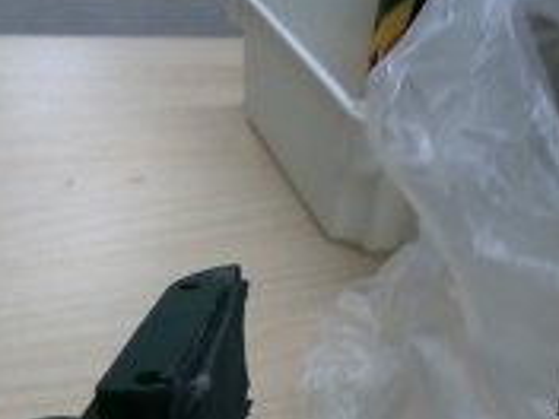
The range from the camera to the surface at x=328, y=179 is 32.2 centimeters.
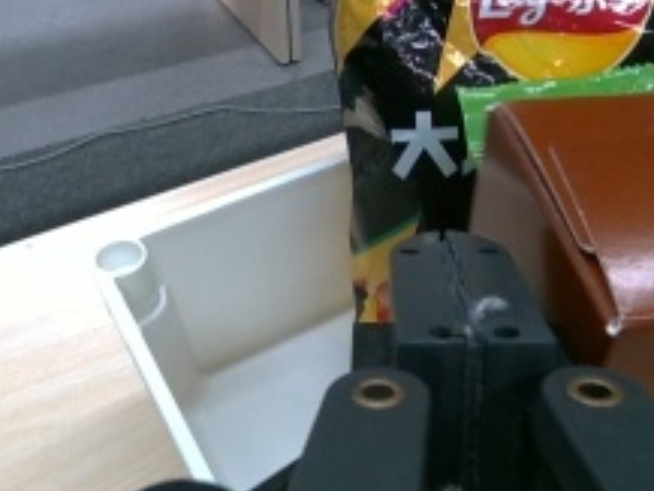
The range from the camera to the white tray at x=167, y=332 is 25.1 centimeters.
